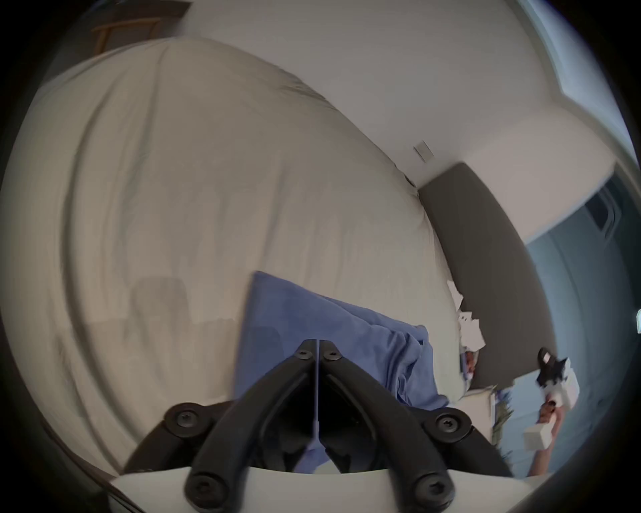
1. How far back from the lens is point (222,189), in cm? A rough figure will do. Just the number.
21
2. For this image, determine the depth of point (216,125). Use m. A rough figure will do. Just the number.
0.24
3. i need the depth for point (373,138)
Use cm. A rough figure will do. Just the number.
112
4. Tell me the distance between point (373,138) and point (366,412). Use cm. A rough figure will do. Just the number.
143
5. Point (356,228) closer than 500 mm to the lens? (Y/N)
Y
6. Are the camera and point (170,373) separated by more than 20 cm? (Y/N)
N
